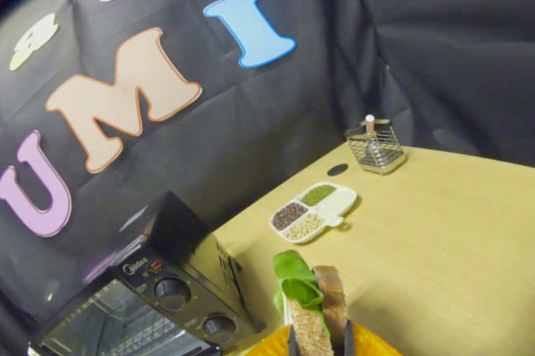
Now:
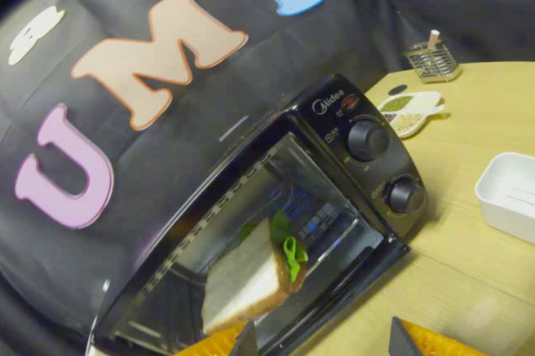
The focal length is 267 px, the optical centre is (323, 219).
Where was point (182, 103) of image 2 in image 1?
[132, 152]
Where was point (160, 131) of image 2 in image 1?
[111, 175]
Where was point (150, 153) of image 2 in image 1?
[101, 193]
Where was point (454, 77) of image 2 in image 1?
[390, 171]
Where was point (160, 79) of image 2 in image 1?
[115, 127]
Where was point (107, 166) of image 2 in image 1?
[67, 195]
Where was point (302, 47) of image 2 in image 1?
[255, 107]
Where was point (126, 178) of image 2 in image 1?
[81, 208]
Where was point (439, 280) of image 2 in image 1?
out of view
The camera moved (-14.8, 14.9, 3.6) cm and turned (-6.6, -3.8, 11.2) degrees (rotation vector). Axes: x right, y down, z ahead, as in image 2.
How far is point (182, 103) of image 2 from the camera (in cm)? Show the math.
Same point in image 1: (132, 152)
Lens distortion: too large to triangulate
Estimated depth ≈ 49.5 cm
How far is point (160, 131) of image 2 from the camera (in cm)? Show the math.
Same point in image 1: (111, 175)
Lens distortion: too large to triangulate
Estimated depth ≈ 50.0 cm
